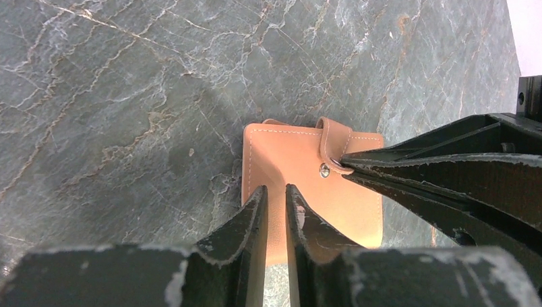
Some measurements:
* **measured depth of the spot at pixel column 385, row 21:** 0.227 metres
* **the spot at pixel column 176, row 116 camera range:** 0.136 metres
* **camera-to-spot at pixel column 305, row 51 distance:** 0.180 metres
* **camera depth of the spot at pixel column 409, row 164:** 0.129 metres
